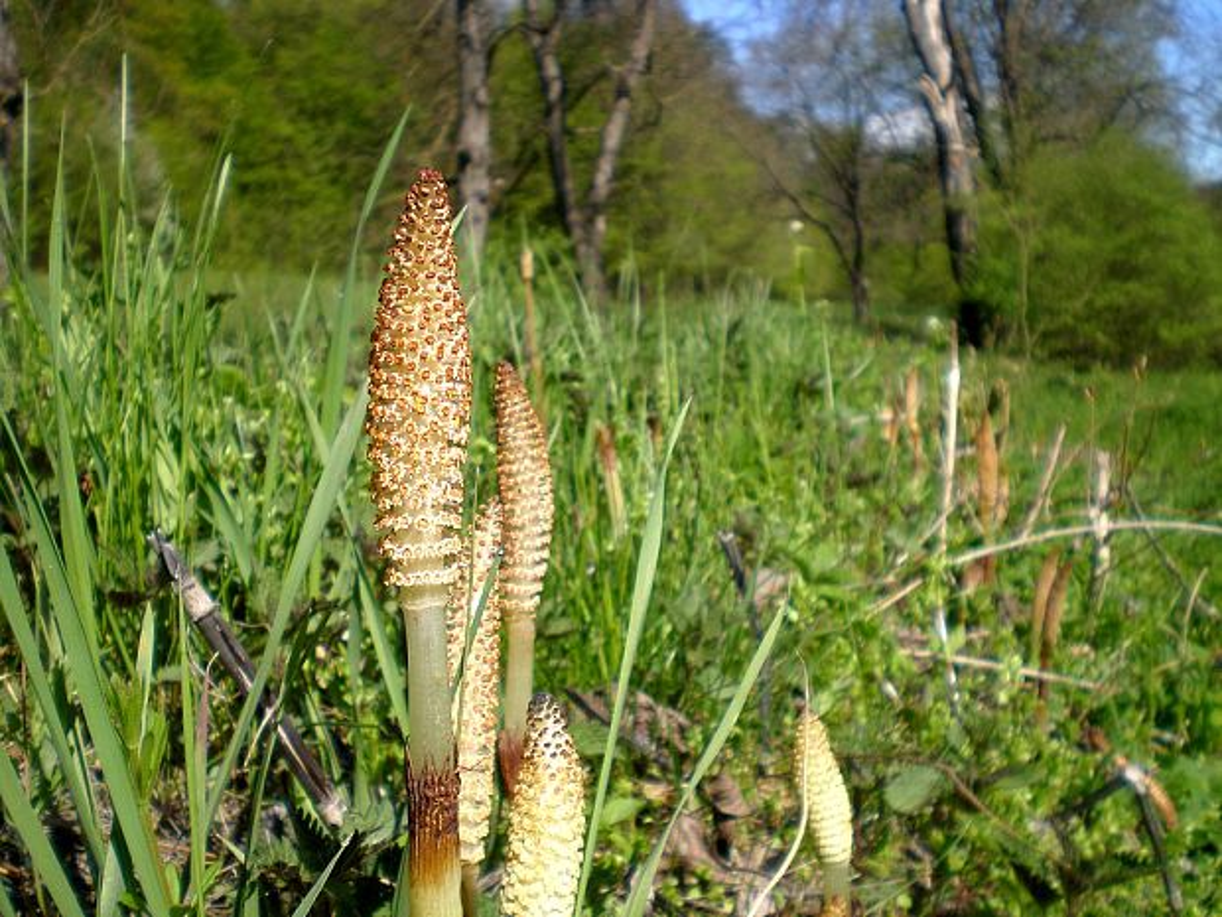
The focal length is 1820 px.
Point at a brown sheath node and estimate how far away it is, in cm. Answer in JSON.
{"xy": [432, 821], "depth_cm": 31.2}
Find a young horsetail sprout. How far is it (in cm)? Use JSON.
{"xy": [523, 549], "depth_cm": 37.5}
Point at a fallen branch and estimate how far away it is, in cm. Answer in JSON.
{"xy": [247, 677], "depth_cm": 40.4}
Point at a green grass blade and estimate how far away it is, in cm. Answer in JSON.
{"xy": [633, 641], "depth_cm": 34.2}
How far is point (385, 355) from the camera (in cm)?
29.1
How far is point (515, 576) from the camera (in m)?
0.38
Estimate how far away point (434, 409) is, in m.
0.29
